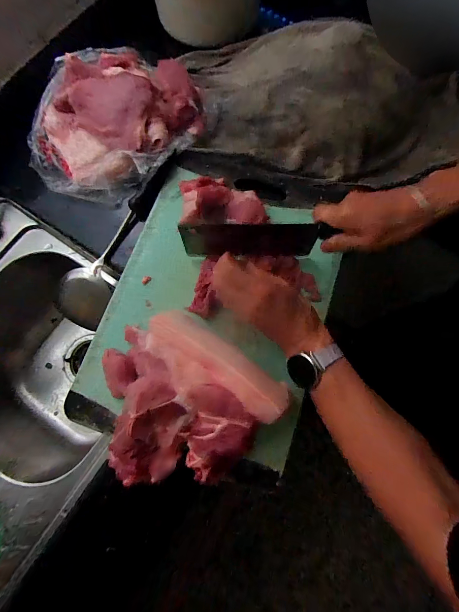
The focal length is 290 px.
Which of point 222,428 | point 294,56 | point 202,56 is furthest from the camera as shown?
point 202,56

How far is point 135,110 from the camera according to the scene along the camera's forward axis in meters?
0.42

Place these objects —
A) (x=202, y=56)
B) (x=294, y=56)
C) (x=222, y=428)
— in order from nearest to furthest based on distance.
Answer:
(x=222, y=428) → (x=294, y=56) → (x=202, y=56)

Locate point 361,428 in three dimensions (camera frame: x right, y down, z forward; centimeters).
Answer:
(12.4, 11.5, 26.9)

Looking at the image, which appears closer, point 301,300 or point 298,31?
point 301,300

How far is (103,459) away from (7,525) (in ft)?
0.50

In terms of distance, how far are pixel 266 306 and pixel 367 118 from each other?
36.1cm

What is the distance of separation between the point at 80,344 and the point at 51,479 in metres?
0.27

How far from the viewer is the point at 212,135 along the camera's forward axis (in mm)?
481

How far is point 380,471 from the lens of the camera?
0.25 meters

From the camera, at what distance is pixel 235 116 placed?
1.569 ft

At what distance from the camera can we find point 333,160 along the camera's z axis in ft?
1.47

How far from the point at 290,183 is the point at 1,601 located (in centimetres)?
68.4

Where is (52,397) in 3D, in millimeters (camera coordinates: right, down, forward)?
(-363, 188, 587)

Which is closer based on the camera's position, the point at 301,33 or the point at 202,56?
the point at 301,33

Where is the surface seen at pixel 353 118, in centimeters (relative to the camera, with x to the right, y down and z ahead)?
(18.9, -28.5, 43.5)

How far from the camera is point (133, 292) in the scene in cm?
41.6

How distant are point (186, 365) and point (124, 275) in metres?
0.19

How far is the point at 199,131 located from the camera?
470 millimetres

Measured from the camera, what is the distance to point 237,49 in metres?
0.50

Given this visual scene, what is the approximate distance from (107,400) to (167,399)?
0.394ft

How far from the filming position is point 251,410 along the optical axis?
0.29m

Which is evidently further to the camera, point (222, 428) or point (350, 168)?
point (350, 168)
